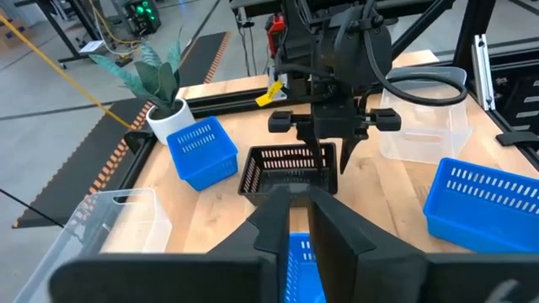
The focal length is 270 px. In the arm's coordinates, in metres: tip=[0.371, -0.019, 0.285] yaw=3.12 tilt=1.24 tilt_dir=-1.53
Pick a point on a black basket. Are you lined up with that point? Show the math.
Black basket: at (280, 164)
Spot straight below the gripper: below the picture
Error right in the picture ≈ -0.042 m
Error up in the picture ≈ 0.312 m
Picture right, in the arm's axes = (cos(yaw), sin(yaw)) = (cos(3.12), sin(3.12)) = (-1.000, 0.022)
Picture up, in the arm's axes = (-sin(yaw), cos(yaw)) = (-0.022, -1.000)
Move = error right * picture right + error up * picture up = -0.042 * (-1.000, 0.022) + 0.312 * (-0.022, -1.000) = (0.035, -0.313) m
New position = tip + move = (0.371, -0.019) + (0.035, -0.313) = (0.406, -0.332) m
Length of the move = sqrt(0.035^2 + (-0.313)^2) = 0.315 m
Lined up (within 0.02 m)? 0.315 >= 0.02, so no
